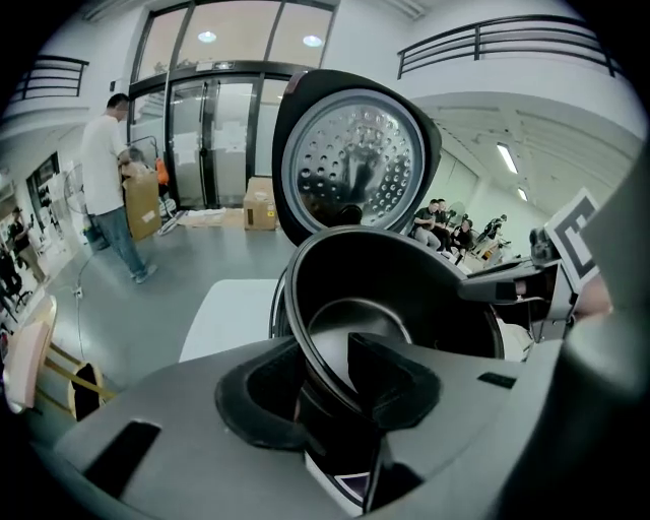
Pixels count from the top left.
Who's closer to the camera, point (403, 199) or point (365, 164)?
Answer:
Point (365, 164)
Measure how much further back point (462, 266) is relative to point (300, 241). Use mm. Roughly is fine.
Answer:
About 1183mm
The lid at (350, 168) to the dark inner pot at (406, 296), how far in mm? Roughly is fine.
Answer:
About 189mm
depth from camera for the dark inner pot at (406, 296)
Use mm. Roughly is fine.
Answer:
About 177mm
What's the straight distance from point (462, 266) over to point (241, 209) in mm? Roughly is fine.
Answer:
About 3594mm
Given point (245, 139) and the lid at (350, 168), return the one farther from the camera.
Answer:
Point (245, 139)
